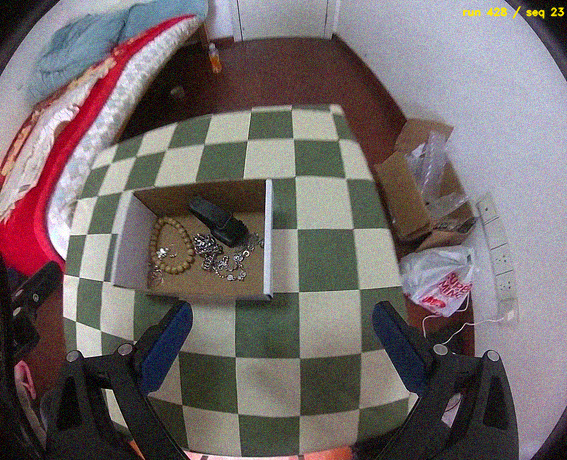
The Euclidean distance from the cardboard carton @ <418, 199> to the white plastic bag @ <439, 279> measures 25.4 cm.
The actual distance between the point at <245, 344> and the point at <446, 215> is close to 73.7 cm.
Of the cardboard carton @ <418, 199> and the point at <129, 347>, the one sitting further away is the cardboard carton @ <418, 199>.
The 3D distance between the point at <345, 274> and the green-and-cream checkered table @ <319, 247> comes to 4.7 cm.
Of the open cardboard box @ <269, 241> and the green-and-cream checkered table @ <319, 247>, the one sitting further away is the green-and-cream checkered table.
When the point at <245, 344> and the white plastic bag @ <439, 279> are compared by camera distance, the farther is the white plastic bag @ <439, 279>.
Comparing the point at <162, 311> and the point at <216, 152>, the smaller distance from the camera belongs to the point at <162, 311>.
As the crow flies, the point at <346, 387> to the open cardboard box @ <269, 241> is 19.8 cm.
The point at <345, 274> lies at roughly 25.8 cm from the camera.
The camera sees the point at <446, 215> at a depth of 59.2 cm.
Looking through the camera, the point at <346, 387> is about 21.1 cm away.
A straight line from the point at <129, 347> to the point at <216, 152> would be 32.1 cm long.
